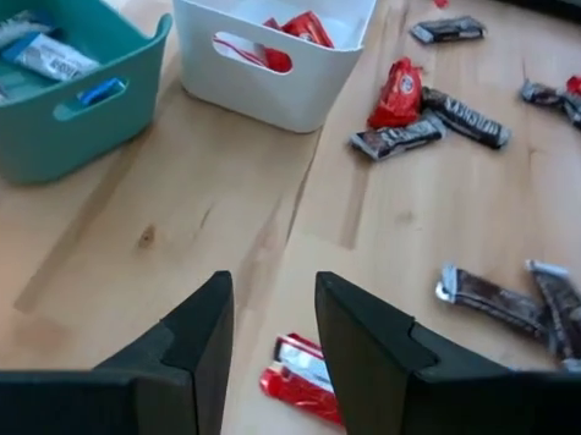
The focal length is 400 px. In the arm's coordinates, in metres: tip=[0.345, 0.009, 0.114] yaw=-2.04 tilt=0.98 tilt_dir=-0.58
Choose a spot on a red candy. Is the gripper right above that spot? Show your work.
Red candy: at (398, 110)
Going straight down, the gripper lands at: (225, 388)
Error right in the image ≈ 0.133 m
Error up in the image ≈ 0.207 m
Image right, in the arm's axes = (cos(yaw), sin(yaw)) = (cos(-2.04), sin(-2.04)) = (-0.452, -0.892)
Image up, in the arm's axes = (-sin(yaw), cos(yaw)) = (0.892, -0.452)
Move = error right × image right + error up × image up = 0.133 × (-0.452, -0.892) + 0.207 × (0.892, -0.452) = (0.125, -0.212) m
Target = tip + move = (0.345, 0.009) + (0.125, -0.212) = (0.470, -0.203) m
Distance to move = √(0.125² + (-0.212)²) = 0.246 m
Lined up (within 0.02 m)? 0.246 ≥ 0.02, so no
